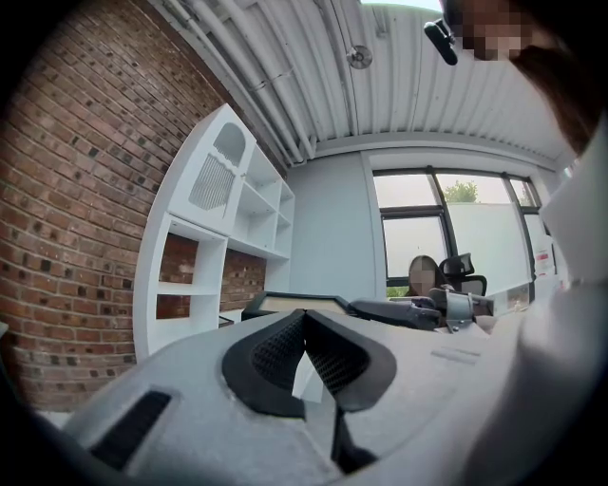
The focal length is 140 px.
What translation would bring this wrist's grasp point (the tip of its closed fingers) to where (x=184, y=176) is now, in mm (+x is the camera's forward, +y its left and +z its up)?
(281, 429, 281)

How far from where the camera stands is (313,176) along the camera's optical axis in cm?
173.7

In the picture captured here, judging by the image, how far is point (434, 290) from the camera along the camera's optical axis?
5.60 inches

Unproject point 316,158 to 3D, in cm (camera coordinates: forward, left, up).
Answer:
(180.8, -16.4, 112.6)

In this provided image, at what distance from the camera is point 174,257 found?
1.932 ft

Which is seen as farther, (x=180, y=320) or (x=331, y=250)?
(x=331, y=250)

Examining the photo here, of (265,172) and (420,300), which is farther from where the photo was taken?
(265,172)

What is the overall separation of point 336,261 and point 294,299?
120.7 cm

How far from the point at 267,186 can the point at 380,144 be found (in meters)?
1.510

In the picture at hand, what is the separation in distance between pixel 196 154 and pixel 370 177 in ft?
5.415

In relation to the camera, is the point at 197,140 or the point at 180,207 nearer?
the point at 180,207

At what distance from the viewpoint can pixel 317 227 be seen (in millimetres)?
1529

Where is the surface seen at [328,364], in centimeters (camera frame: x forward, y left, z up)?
(7.4, -1.5, -8.0)

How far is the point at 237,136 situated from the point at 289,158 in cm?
109.7

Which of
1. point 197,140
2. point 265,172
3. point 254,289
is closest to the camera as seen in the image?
point 197,140

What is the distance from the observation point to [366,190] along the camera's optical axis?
1.489 metres

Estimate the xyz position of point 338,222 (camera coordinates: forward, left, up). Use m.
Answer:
(1.479, -0.356, 0.192)

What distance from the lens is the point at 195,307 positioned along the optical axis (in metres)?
0.563

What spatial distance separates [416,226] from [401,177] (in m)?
0.765

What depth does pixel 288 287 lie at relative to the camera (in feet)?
3.866

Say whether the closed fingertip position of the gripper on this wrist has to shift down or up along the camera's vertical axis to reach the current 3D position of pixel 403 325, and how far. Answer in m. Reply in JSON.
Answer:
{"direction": "down", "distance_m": 0.037}

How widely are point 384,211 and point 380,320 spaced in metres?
1.822

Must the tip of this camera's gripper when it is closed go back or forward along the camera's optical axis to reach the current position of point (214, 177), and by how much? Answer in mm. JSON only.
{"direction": "forward", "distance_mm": 413}

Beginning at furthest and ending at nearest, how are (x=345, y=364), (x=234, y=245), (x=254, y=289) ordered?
(x=254, y=289) → (x=234, y=245) → (x=345, y=364)

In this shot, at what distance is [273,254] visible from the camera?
3.386 feet

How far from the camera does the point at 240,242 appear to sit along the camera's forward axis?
0.711 m

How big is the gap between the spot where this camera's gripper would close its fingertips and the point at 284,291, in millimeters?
1147
